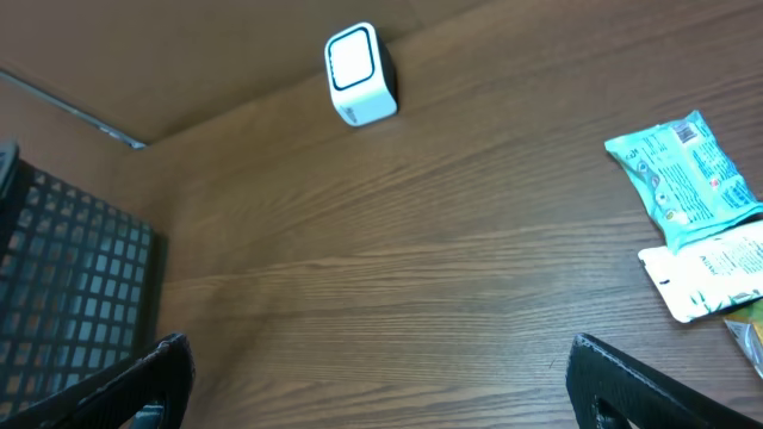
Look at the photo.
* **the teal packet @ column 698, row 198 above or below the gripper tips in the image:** above
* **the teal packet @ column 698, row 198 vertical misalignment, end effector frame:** down 5.7 cm
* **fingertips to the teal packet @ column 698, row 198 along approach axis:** 24.3 cm
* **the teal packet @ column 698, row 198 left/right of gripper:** right
